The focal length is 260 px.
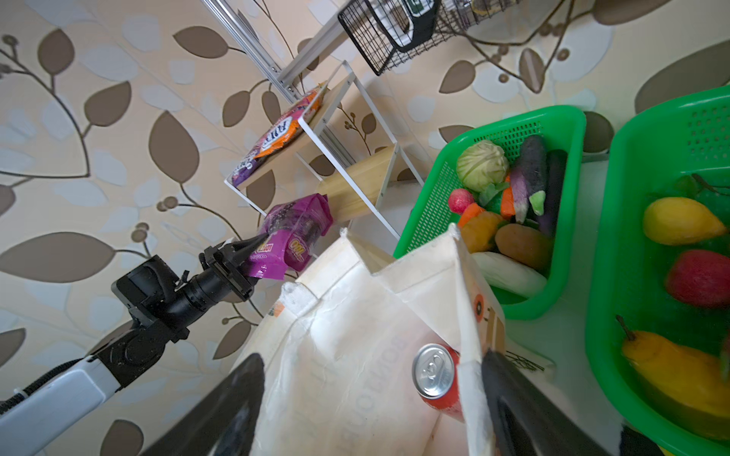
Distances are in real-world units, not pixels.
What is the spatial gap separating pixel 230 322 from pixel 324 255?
0.601m

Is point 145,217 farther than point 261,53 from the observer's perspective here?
No

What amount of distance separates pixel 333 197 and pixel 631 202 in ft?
1.769

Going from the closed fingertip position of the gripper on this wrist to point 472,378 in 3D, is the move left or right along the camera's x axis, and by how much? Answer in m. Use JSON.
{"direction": "right", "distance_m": 0.041}

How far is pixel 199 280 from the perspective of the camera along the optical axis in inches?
17.26

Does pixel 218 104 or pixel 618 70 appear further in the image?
pixel 218 104

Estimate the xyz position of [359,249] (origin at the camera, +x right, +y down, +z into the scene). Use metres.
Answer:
(-0.013, 0.023, 0.232)

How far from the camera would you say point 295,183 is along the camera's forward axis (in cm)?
80.7

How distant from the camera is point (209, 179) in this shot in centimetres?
65.8

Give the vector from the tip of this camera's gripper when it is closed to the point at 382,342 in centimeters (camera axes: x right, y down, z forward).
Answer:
(1.2, 9.8, 24.1)

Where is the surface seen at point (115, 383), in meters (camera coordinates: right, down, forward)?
(-0.344, 0.201, 0.339)

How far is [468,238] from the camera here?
0.452 metres

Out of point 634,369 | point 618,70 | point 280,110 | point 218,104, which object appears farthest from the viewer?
point 280,110

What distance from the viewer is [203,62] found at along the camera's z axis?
644mm

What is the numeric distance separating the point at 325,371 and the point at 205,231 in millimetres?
532

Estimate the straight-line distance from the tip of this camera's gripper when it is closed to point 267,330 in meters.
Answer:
0.228

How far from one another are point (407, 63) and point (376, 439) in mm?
602

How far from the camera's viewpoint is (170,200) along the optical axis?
1.996ft

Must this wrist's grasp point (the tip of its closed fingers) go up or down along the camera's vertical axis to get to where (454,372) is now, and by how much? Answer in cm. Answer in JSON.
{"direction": "down", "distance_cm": 10.2}

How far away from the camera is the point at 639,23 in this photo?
324mm

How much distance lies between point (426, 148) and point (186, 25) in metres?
0.656

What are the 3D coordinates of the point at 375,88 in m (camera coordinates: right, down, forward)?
(0.004, -0.299, 0.612)

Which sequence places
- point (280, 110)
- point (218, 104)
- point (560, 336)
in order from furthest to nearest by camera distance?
point (280, 110)
point (218, 104)
point (560, 336)

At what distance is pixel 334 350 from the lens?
0.309 metres

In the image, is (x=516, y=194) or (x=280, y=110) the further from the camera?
(x=280, y=110)

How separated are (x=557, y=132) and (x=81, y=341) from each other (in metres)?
0.994

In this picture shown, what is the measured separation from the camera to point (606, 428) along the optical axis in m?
0.263
